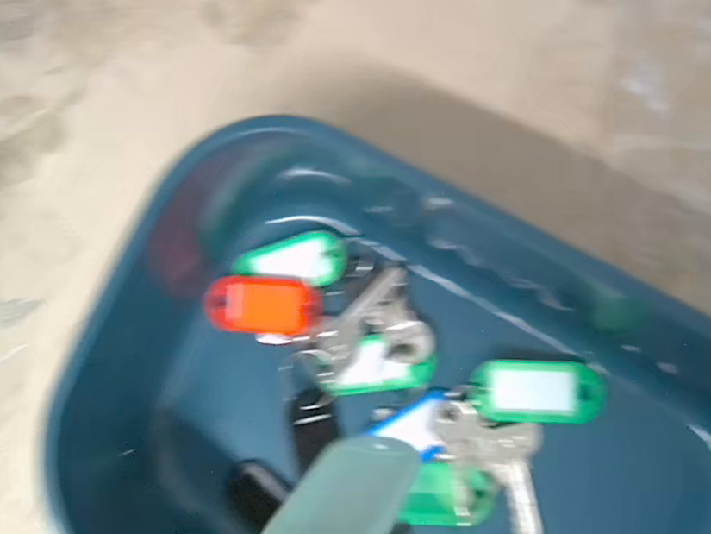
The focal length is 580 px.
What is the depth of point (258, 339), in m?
0.257
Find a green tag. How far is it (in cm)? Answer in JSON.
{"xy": [427, 507], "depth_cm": 23.2}
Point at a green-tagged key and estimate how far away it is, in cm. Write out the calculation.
Position in the image: (520, 389)
Edges: (471, 390), (606, 392)
Apparent size = sqrt((606 - 471)^2 + (392 - 390)^2) = 135 px
Real size ≈ 5.1 cm
Depth = focal length * real size / apparent size = 580 * 5.1 / 135 = 21.9 cm
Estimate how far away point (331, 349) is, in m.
0.245
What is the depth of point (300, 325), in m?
0.247
